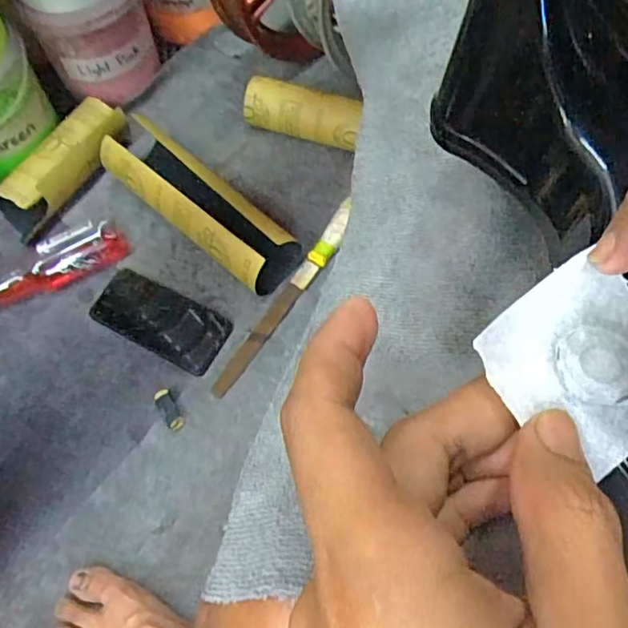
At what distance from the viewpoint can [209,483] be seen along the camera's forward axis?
2.141 feet

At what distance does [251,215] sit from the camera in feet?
2.313

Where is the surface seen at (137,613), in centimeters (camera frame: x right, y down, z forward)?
(-16.5, 27.9, 56.0)

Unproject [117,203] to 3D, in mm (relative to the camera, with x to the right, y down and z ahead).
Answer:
(-264, -149, 804)

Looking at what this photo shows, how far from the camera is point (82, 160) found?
30.67 inches

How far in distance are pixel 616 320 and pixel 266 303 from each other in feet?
1.879

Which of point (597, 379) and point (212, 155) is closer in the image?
point (597, 379)

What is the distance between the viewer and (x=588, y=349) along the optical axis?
166 mm

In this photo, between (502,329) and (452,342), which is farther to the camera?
(452,342)

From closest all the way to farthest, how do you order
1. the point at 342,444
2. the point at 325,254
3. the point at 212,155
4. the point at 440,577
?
the point at 440,577 < the point at 342,444 < the point at 325,254 < the point at 212,155

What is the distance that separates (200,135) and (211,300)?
26.4 cm

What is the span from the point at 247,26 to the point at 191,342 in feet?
1.323

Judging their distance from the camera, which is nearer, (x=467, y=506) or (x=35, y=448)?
(x=467, y=506)

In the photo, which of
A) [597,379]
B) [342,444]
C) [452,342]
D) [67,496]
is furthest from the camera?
[67,496]

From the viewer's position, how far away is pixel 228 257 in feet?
2.268

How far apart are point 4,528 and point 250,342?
1.076 ft

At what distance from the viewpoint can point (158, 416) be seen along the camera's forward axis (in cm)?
67.9

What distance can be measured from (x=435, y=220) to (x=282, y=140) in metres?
0.590

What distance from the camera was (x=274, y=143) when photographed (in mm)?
831

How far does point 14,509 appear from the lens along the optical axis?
25.42 inches

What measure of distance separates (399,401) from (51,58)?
76.2 cm

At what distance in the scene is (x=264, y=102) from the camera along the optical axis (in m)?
0.798

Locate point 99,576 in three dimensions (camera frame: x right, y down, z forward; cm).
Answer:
(-21.3, 26.1, 59.6)
